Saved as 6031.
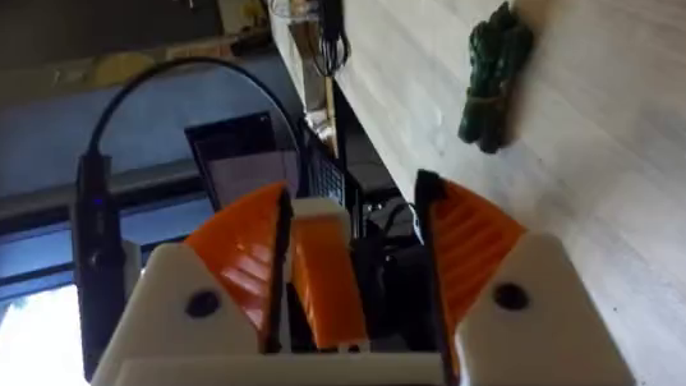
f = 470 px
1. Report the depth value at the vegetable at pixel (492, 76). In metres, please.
0.306 metres
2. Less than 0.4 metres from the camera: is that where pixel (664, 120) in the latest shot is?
Yes
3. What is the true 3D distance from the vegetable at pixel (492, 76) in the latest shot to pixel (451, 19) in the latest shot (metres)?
0.113 metres
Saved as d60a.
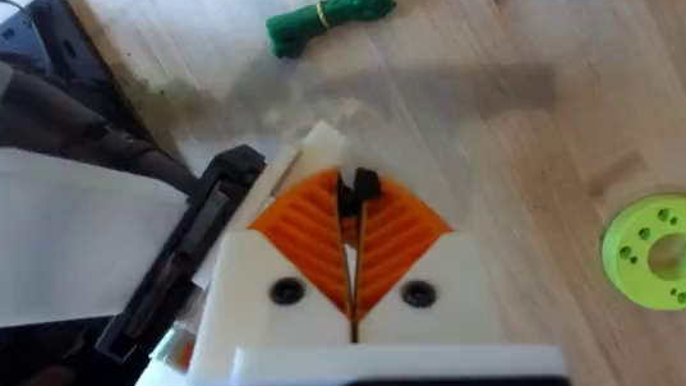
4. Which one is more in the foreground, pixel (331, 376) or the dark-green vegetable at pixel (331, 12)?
Pixel (331, 376)
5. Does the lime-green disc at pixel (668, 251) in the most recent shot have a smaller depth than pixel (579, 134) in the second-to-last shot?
No
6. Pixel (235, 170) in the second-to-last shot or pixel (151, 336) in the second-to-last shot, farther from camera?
Pixel (235, 170) in the second-to-last shot
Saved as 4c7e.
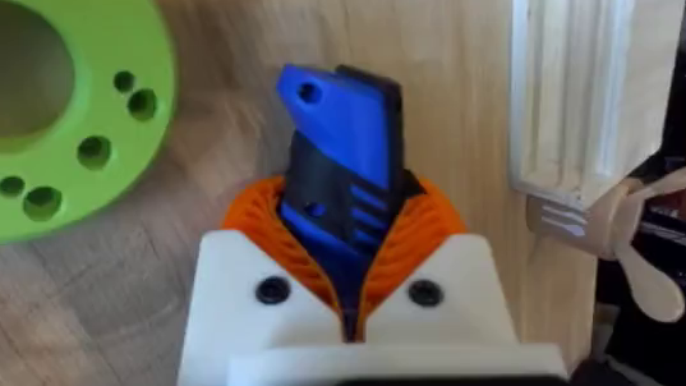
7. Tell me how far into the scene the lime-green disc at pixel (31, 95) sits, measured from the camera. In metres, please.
0.125 metres
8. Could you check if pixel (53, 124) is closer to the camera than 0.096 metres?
No
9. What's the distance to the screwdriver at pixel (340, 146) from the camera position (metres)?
0.163 metres
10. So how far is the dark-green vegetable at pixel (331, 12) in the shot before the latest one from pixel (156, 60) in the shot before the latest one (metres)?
0.148 metres
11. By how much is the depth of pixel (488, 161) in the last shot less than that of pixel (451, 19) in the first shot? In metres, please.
0.102 metres
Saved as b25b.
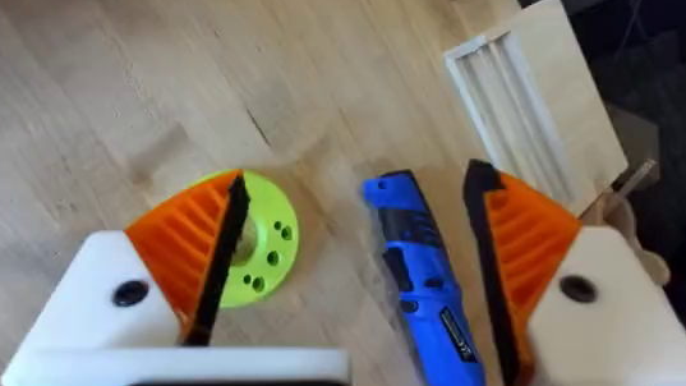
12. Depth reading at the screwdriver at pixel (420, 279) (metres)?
0.333 metres
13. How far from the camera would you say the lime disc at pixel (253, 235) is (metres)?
0.310 metres
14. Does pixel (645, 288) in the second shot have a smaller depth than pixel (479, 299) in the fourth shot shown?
Yes
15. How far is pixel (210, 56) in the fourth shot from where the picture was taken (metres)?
0.322 metres
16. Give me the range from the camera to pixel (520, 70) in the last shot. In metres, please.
0.404 metres
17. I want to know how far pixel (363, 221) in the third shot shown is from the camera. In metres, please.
0.163 metres
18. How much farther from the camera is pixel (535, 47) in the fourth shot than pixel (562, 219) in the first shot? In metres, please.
0.108 metres
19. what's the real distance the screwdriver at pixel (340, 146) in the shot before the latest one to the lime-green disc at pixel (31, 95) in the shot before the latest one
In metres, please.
0.092 metres
